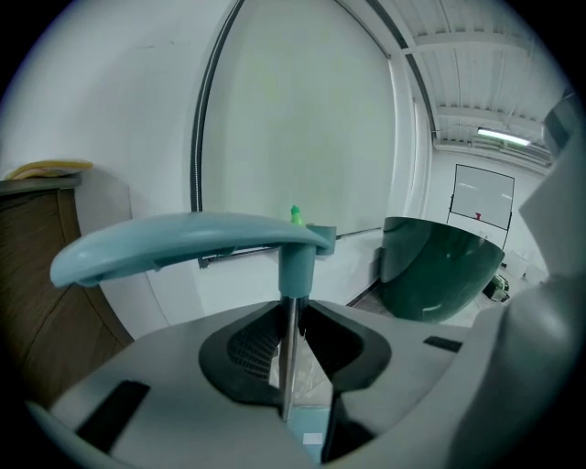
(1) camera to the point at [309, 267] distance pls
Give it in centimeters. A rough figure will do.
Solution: 9 centimeters
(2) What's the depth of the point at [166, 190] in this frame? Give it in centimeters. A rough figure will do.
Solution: 18 centimeters
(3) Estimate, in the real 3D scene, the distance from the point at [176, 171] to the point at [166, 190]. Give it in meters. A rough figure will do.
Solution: 0.04 meters
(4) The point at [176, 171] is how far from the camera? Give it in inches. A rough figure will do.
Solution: 7 inches
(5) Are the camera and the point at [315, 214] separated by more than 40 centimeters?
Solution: yes
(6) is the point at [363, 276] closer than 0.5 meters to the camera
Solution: no
